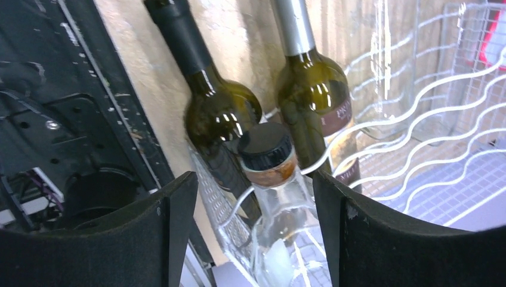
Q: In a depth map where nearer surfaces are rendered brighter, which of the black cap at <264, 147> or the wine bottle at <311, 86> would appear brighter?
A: the black cap
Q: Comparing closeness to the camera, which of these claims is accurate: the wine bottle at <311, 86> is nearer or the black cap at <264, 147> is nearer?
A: the black cap is nearer
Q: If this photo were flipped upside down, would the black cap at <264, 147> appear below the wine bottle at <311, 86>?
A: no
